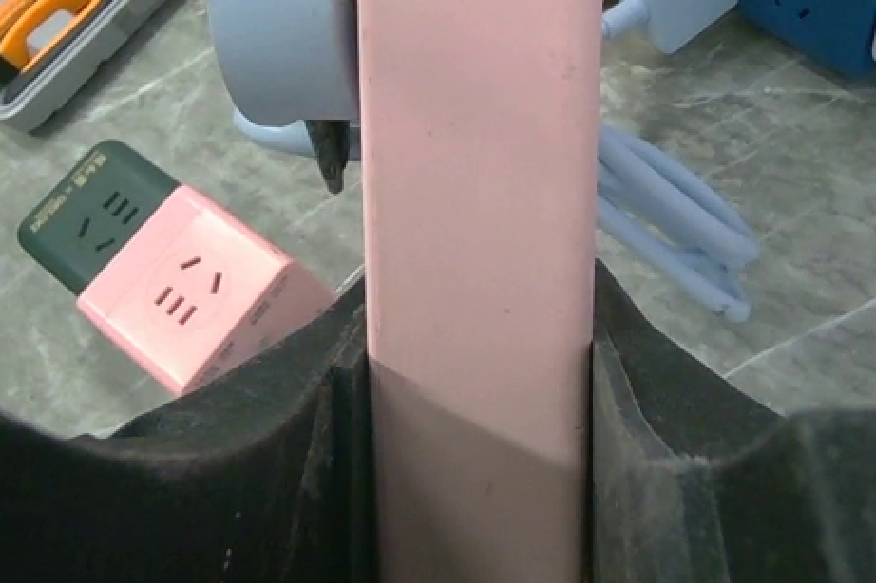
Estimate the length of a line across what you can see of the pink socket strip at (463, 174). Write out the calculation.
Physical size ≈ 2.6 cm
Endpoints: (363, 174), (595, 174)
Size in the image = 595 - 363 = 232 px
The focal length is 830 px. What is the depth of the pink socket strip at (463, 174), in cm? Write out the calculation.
Depth = focal length × physical size / size in the image = 830 × 2.6 / 232 = 9.3 cm
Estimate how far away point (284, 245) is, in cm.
36.6
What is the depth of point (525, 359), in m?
0.097
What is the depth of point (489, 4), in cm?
8.9
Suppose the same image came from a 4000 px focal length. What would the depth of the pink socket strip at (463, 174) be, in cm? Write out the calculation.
Depth = focal length × physical size / size in the image = 4000 × 2.6 / 232 = 44.8 cm
